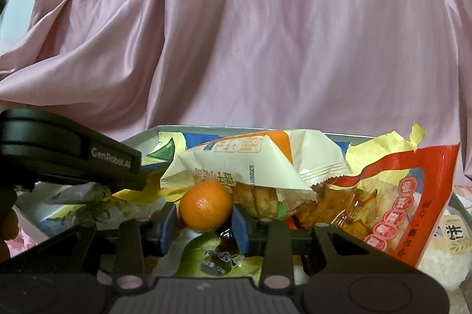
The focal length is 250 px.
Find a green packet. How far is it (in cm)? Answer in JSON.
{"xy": [220, 259], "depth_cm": 14.0}
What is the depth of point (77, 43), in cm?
41.7
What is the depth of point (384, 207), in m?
0.095
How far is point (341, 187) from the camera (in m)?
0.132
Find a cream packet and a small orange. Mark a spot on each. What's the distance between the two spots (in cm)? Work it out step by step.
Cream packet: at (252, 164), depth ~ 14.3 cm
Small orange: at (205, 207), depth ~ 13.9 cm
Offset in the image plane ~ 3.7 cm
Depth offset = 14.3 - 13.9 = 0.4 cm
Distance = sqrt(offset in the image plane**2 + depth offset**2) = sqrt(3.7**2 + 0.4**2) = 3.7 cm
